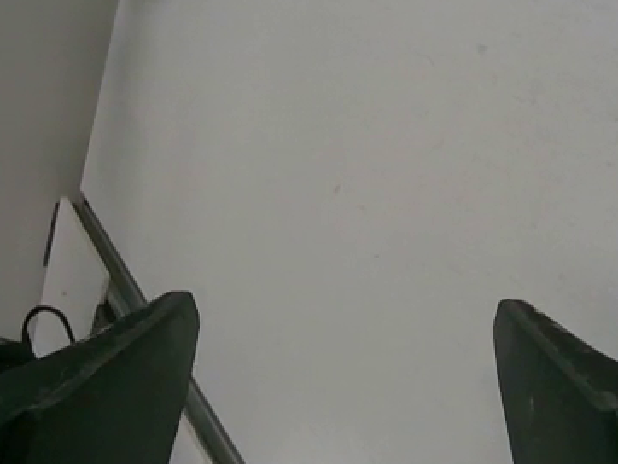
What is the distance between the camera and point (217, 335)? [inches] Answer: Roughly 19.7 inches
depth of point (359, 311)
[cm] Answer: Roughly 36.4 centimeters
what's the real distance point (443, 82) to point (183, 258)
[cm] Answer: Roughly 30.3 centimeters
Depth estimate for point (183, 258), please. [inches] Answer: Roughly 22.0 inches
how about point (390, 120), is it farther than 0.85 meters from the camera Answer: No
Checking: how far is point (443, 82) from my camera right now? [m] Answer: Roughly 0.323 meters
